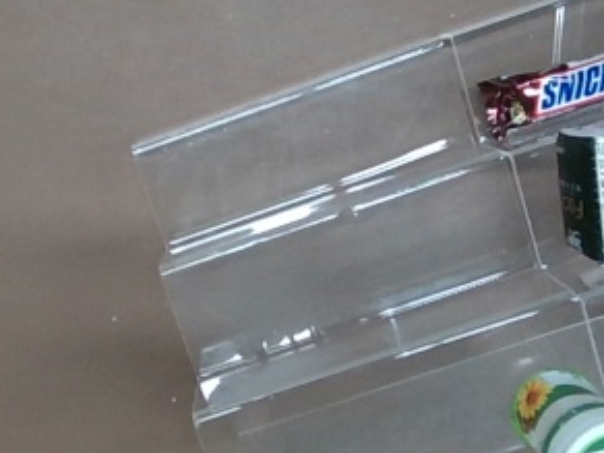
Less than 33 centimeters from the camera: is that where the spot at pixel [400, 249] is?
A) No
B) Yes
A

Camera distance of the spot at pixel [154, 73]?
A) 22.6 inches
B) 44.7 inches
A

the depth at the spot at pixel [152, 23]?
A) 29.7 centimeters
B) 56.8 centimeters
B

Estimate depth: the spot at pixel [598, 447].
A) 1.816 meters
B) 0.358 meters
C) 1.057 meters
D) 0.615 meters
B

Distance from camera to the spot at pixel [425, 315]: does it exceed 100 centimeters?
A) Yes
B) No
B

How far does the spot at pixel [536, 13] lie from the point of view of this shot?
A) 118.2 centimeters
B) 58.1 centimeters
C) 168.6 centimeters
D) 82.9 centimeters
B

